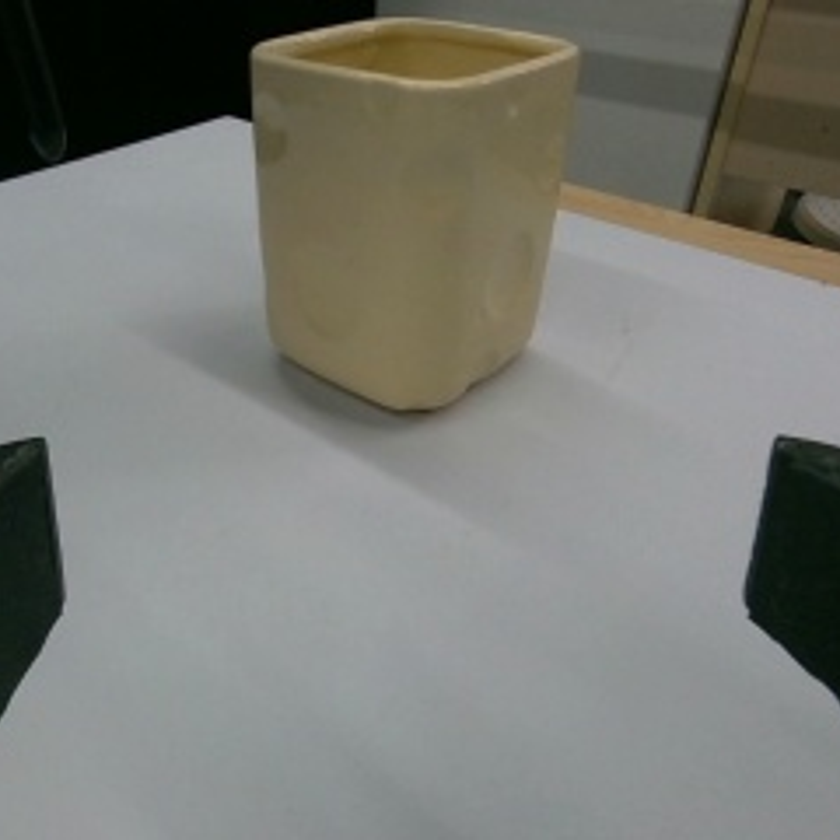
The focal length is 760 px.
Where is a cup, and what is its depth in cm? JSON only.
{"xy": [407, 106], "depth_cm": 19.5}
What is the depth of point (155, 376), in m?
0.285
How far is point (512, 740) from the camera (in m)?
0.166
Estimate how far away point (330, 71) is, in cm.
20.7
